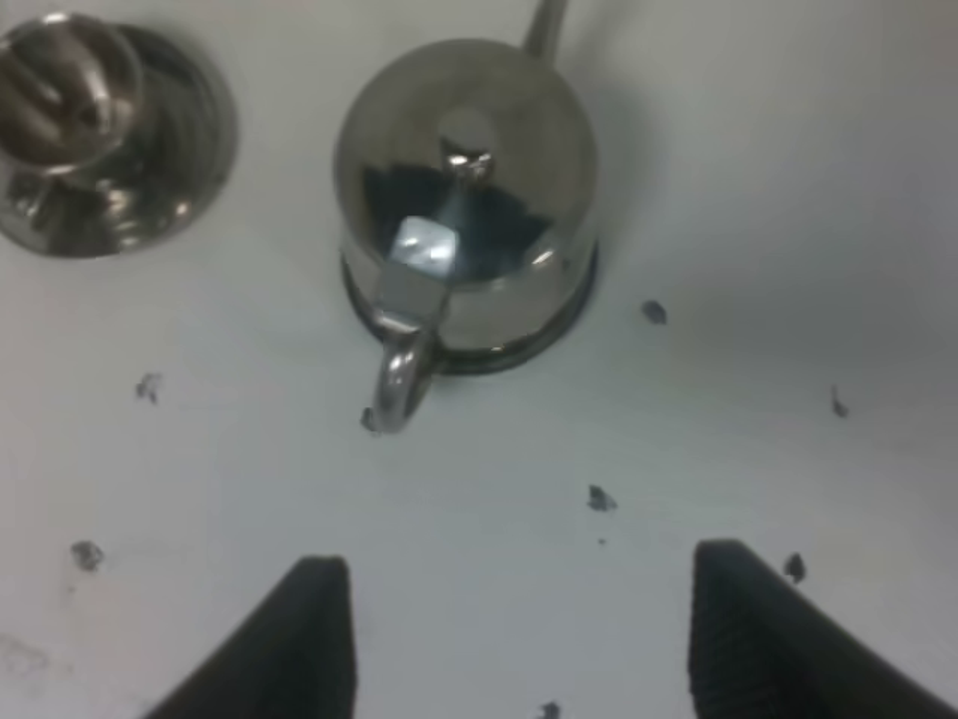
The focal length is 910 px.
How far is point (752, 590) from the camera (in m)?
0.103
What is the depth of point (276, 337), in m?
0.333
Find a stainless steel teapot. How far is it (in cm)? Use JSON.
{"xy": [467, 158], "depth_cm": 23.9}
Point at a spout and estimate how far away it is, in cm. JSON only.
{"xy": [547, 45], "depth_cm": 35.5}
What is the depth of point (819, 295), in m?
0.335
